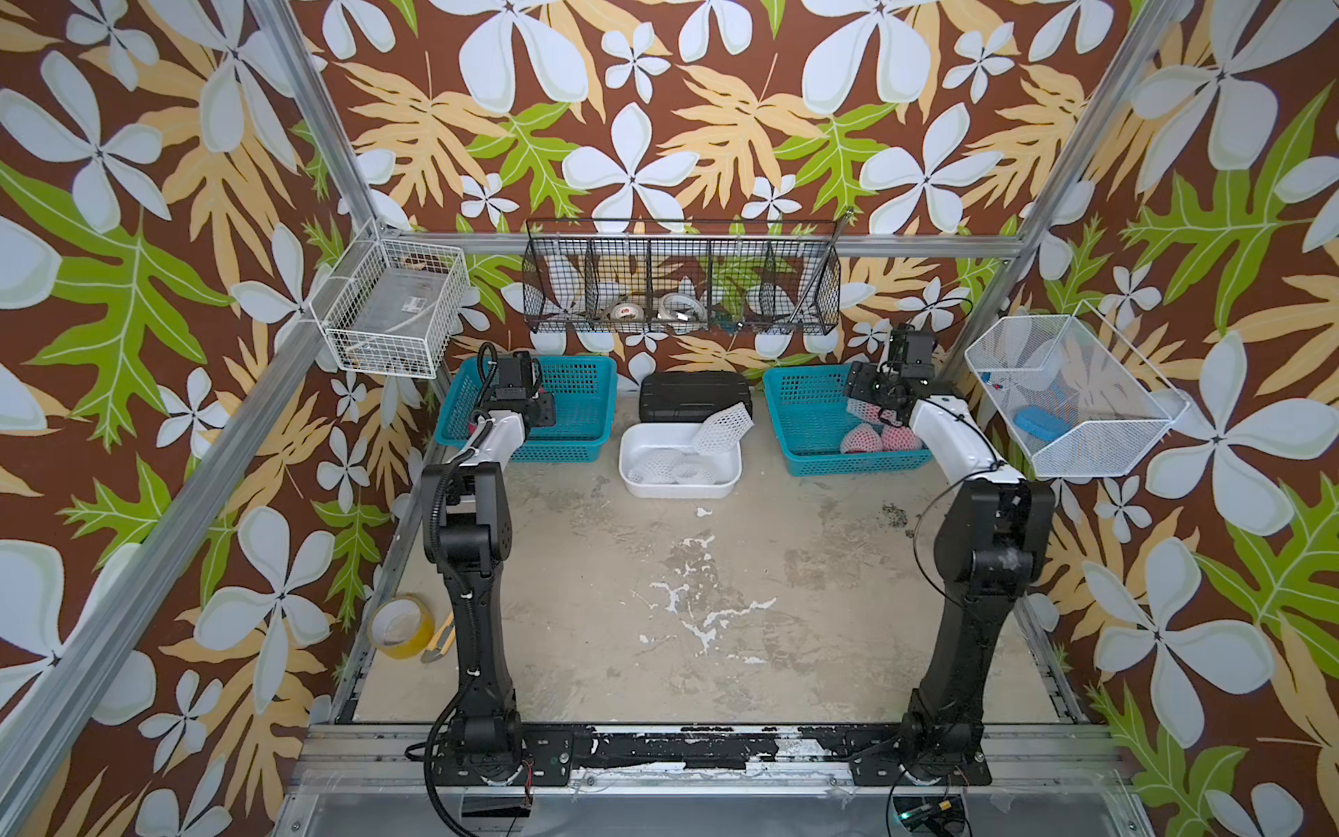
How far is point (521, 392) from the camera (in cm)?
86.9
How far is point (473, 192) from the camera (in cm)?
89.5
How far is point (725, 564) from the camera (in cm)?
96.0
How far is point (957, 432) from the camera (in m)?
0.65
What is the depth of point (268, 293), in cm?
69.9
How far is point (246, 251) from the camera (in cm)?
66.3
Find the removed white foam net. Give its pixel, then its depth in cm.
(660, 467), 101.0 cm
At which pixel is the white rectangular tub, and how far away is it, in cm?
(666, 466), 101.4 cm
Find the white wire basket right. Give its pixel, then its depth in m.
(1077, 398), 0.836 m
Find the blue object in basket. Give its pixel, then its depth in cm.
(1032, 420), 80.7 cm
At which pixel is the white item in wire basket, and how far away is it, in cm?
(676, 305), 101.0 cm
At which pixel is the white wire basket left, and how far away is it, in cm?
(384, 305), 87.1 cm
